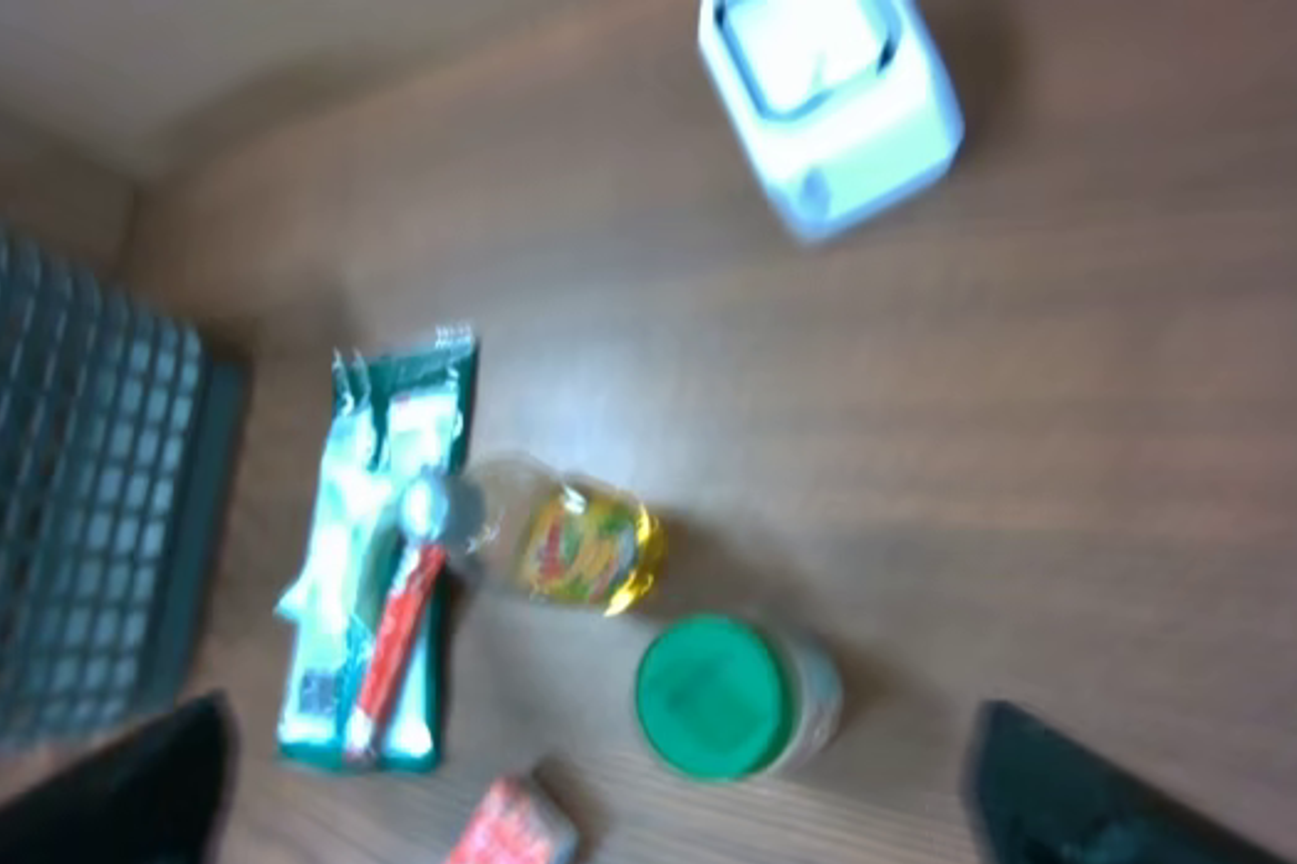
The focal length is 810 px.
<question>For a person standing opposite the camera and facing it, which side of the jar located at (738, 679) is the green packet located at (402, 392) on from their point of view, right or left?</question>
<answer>Right</answer>
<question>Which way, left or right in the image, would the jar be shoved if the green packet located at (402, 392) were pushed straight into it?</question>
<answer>Right</answer>
